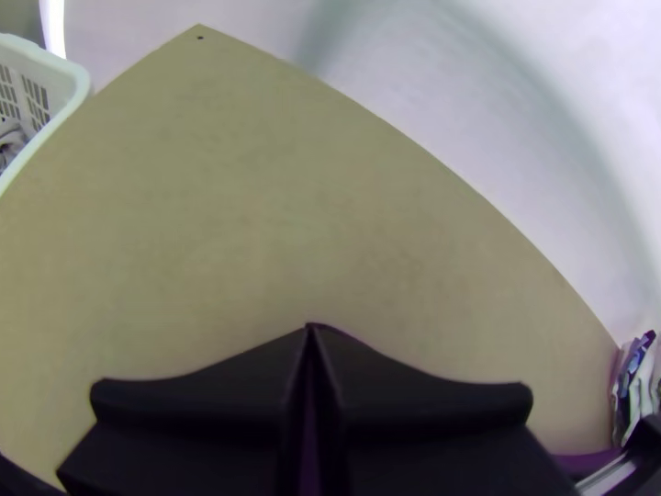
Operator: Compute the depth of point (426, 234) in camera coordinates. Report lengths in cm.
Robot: 29.0 cm
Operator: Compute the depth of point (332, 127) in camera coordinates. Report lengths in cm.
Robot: 29.1 cm
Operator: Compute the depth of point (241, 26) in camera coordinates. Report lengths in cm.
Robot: 34.6 cm
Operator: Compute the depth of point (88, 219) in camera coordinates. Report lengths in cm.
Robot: 17.0 cm
